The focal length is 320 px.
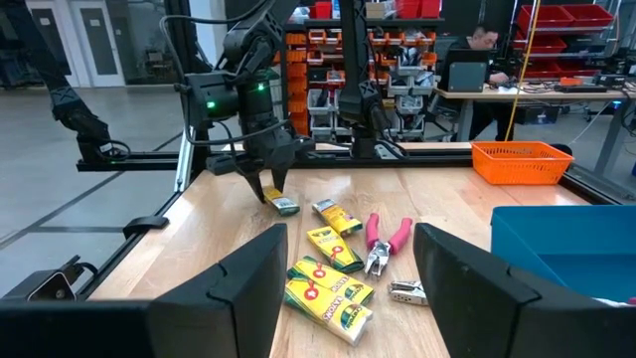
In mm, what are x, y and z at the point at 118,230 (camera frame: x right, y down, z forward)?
(-1279, 313, 2046)

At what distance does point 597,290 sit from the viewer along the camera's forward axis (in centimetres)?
35.3

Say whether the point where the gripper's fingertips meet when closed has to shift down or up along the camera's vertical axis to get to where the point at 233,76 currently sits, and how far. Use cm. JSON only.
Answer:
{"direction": "up", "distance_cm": 16.5}

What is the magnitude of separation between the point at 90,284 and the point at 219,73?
30.9 centimetres

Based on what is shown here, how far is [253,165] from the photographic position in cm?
50.2

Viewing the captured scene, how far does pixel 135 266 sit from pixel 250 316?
409mm

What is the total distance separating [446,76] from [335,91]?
0.74 meters

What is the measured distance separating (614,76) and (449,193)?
8.264 feet

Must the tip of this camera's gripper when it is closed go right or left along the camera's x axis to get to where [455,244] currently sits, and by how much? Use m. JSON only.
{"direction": "right", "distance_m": 0.026}

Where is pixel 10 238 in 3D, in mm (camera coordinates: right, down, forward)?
(-1913, 352, 1982)

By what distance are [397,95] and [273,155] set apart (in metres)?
1.92

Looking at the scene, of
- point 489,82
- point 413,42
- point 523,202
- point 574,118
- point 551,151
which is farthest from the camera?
point 574,118

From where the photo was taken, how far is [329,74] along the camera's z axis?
2353 mm

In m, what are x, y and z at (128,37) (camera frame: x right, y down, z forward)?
(-2.783, -2.108, 4.675)

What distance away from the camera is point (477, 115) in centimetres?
242.2

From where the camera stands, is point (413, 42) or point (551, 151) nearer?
point (551, 151)

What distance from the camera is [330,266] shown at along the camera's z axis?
0.41 meters

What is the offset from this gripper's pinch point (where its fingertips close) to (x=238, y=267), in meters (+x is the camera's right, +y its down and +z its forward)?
(-0.029, 0.001, -0.037)

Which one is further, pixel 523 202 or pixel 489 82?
pixel 489 82

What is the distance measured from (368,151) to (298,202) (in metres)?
0.23

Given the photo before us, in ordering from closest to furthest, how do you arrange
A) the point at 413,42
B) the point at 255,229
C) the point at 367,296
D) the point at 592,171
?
the point at 367,296 → the point at 255,229 → the point at 413,42 → the point at 592,171

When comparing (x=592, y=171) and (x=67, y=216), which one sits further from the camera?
(x=592, y=171)

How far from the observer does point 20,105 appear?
5.14 meters

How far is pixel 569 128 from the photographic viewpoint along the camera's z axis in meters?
3.49

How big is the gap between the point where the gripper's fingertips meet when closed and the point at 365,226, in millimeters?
383

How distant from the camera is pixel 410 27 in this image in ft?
6.70

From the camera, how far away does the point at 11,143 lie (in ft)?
12.20
